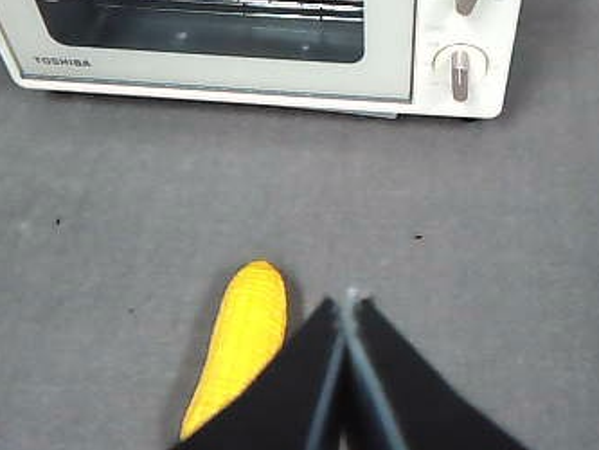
more distant of the corn cob located at 236,344 / pixel 562,249: pixel 562,249
pixel 409,20 vs pixel 295,409 farther: pixel 409,20
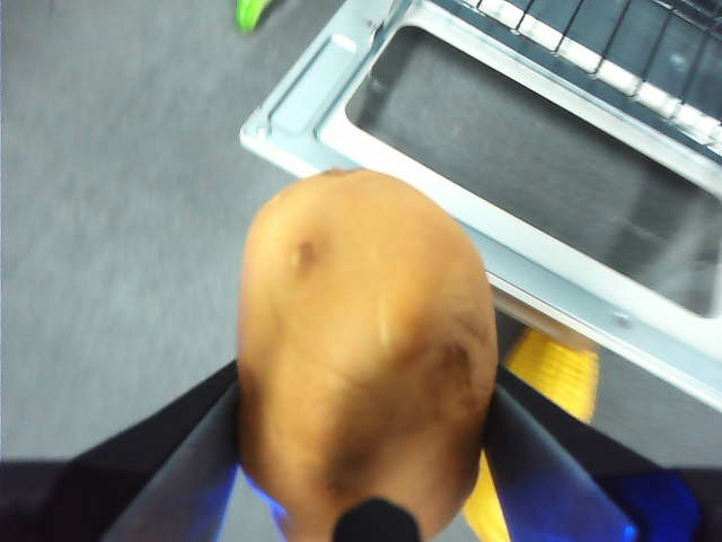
more distant of the potato located at 368,350 / the corn cob located at 546,379: the corn cob
pixel 440,487 vs pixel 688,85 farther: pixel 688,85
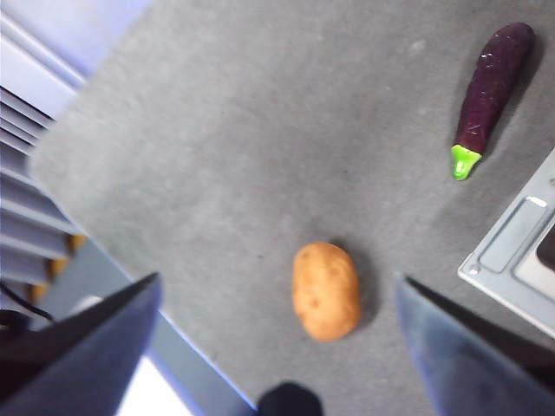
more distant of pixel 262,322 / the potato located at 327,290: pixel 262,322
pixel 490,99 vs pixel 139,73 farther: pixel 139,73
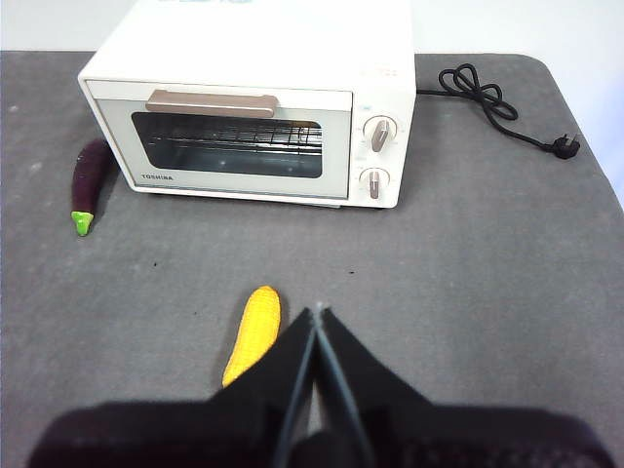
more distant of the oven located at 255,105 / pixel 97,204: pixel 97,204
pixel 286,111 vs pixel 76,204 farther: pixel 76,204
